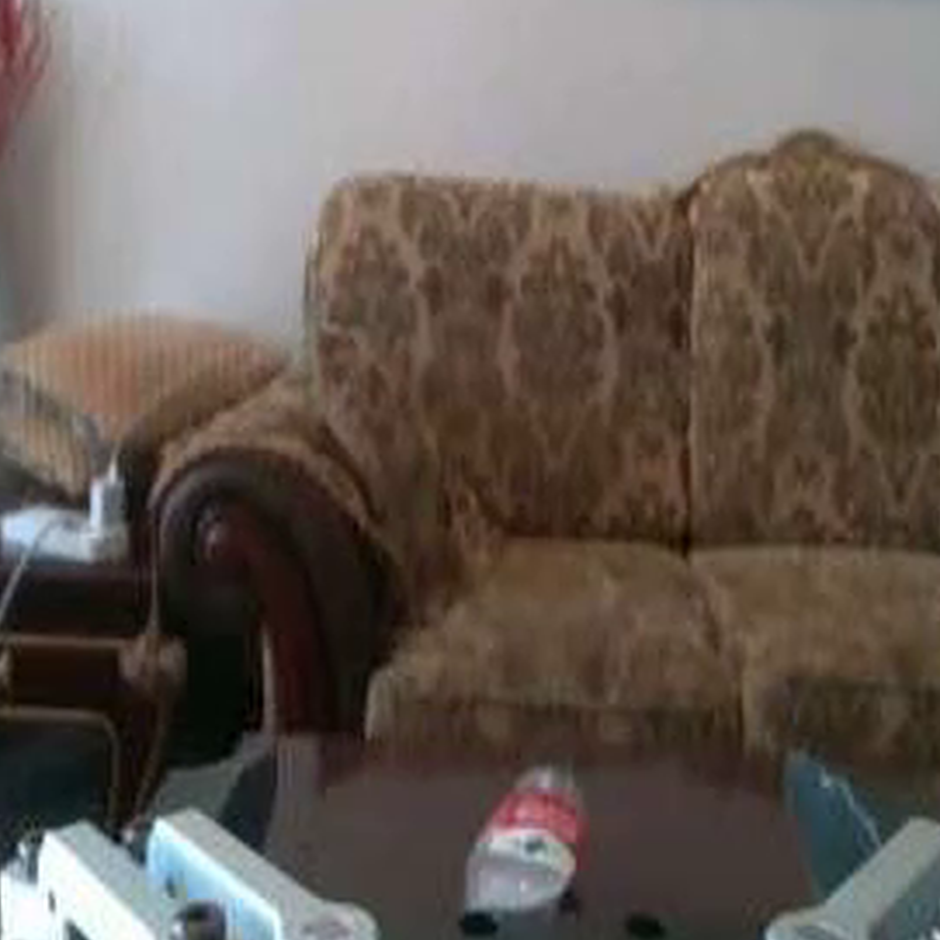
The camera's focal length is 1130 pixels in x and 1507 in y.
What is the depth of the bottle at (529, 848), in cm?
90.6
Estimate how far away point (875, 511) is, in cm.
210.1
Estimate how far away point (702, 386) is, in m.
2.151
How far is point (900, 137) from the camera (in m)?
2.416
